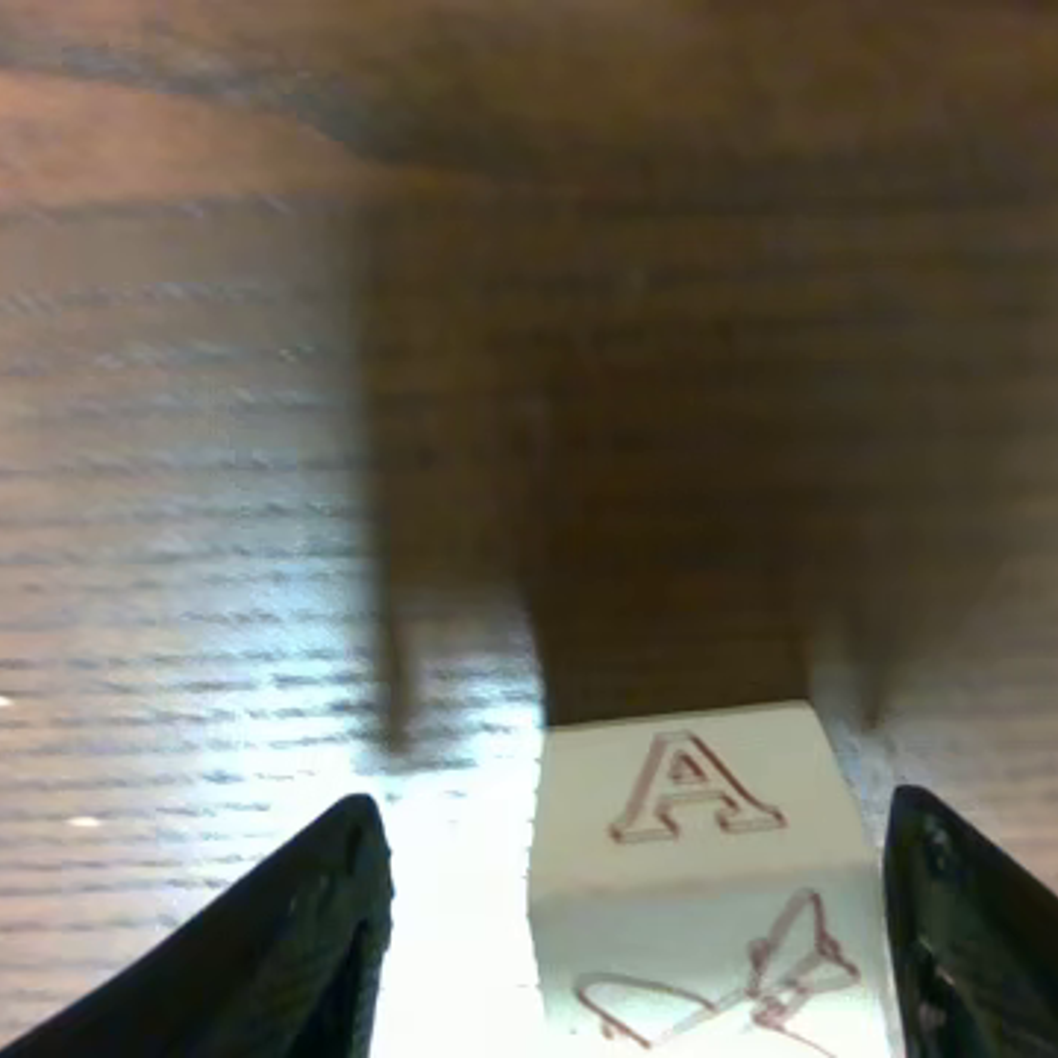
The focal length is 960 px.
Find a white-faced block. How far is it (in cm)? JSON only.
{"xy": [706, 924], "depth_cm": 8.0}
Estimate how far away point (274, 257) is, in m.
0.094
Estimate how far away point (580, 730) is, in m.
0.106
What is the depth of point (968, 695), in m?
0.107
